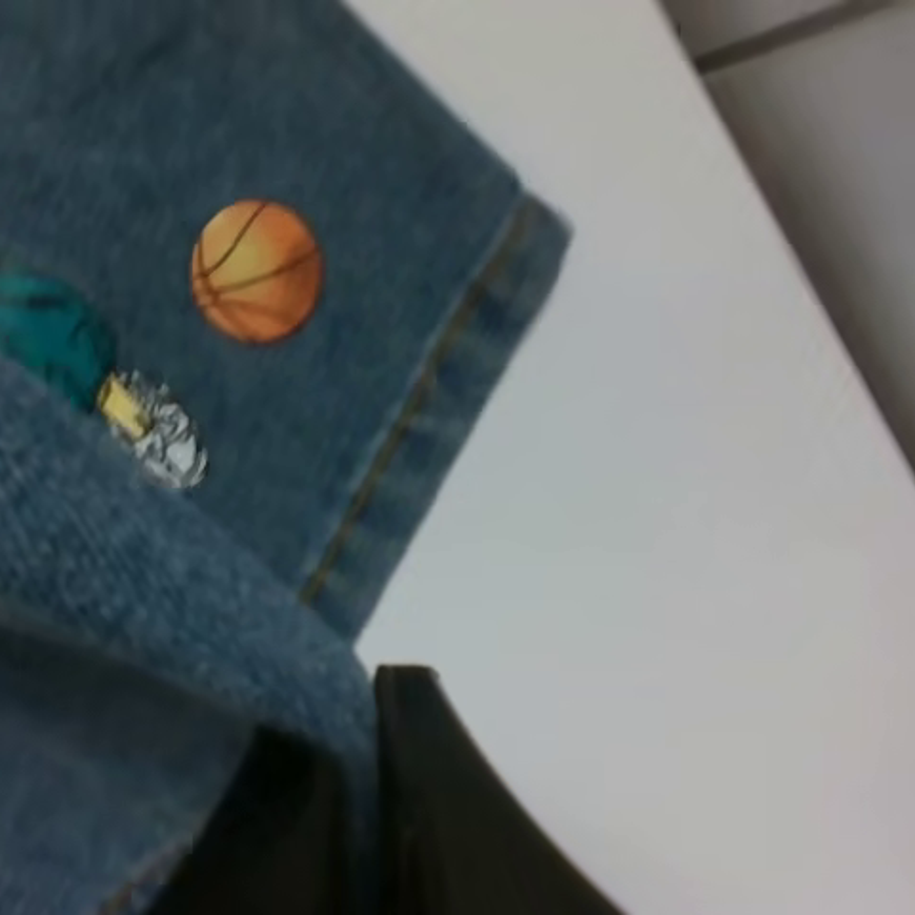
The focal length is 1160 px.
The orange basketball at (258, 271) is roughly 28 millimetres across.
